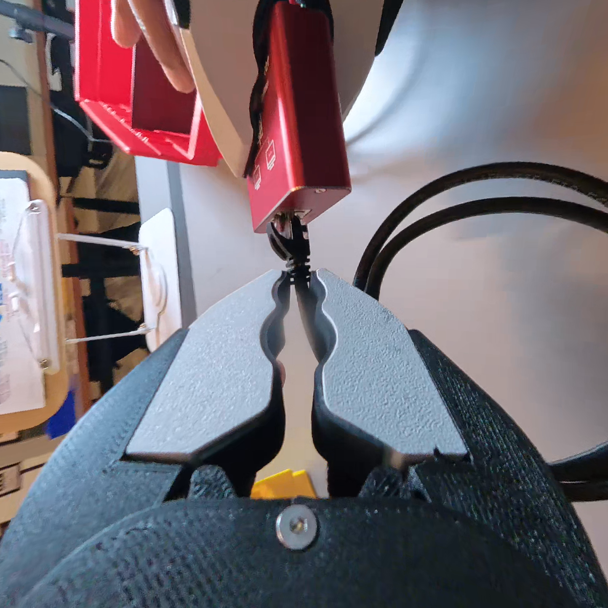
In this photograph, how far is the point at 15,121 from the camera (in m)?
1.97

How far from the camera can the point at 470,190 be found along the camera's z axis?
0.18 metres

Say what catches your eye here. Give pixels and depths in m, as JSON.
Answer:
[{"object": "red bin", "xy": [105, 66], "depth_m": 0.444}]

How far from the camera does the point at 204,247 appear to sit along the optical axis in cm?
42.4

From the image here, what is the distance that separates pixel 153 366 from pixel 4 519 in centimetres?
465.1

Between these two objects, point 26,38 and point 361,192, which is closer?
point 361,192

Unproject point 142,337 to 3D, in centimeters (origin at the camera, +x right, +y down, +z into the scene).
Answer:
(-104.2, 21.0, 218.0)

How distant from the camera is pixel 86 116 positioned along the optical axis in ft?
6.16

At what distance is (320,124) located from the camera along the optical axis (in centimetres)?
11.1

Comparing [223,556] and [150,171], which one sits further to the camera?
[150,171]

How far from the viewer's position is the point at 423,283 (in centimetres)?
20.5

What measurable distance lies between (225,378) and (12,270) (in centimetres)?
46.4

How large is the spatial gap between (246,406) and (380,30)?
5.83 inches

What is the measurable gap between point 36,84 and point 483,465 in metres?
2.21

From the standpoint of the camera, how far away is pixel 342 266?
253mm

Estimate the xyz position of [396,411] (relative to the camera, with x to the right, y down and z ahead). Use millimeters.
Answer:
(20, 23, 73)

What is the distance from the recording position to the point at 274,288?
4.38 inches

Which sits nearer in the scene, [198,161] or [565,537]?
[565,537]
